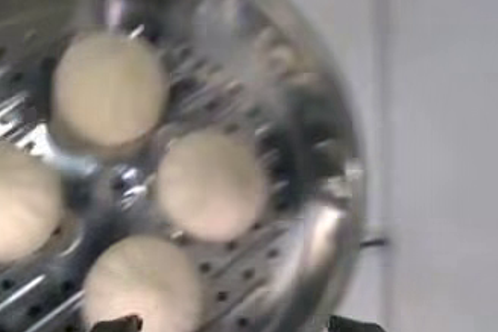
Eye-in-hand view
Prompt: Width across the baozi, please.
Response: Just about 7.7 cm.

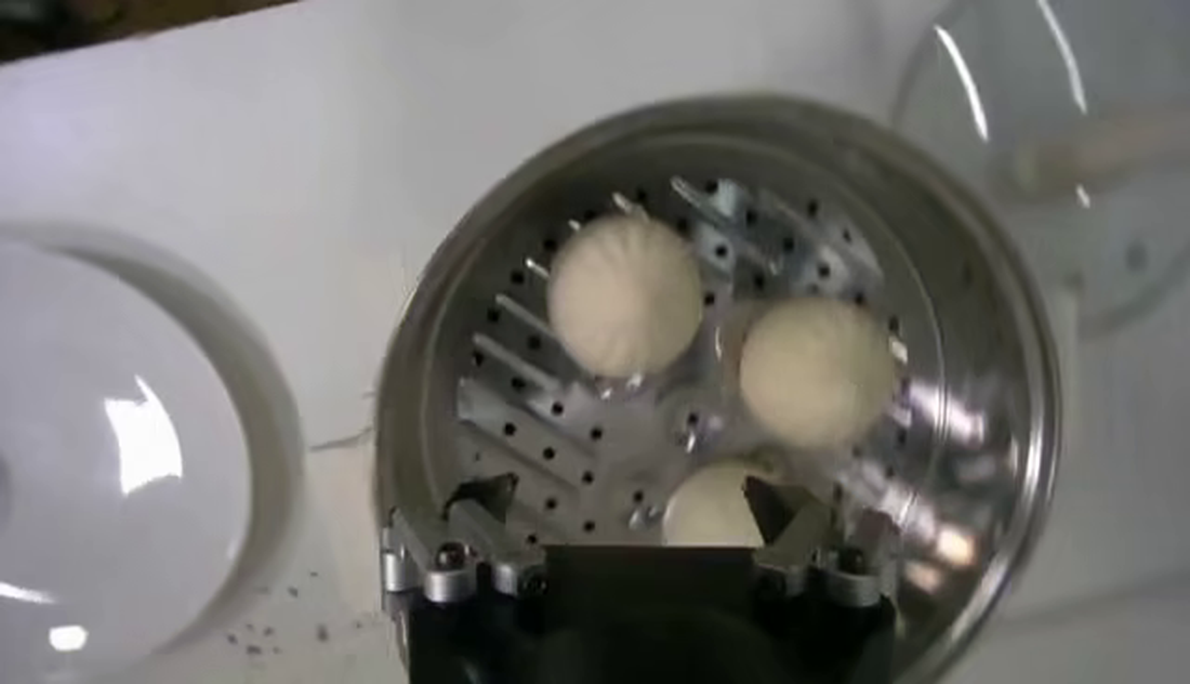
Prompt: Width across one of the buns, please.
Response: Just about 7.7 cm.

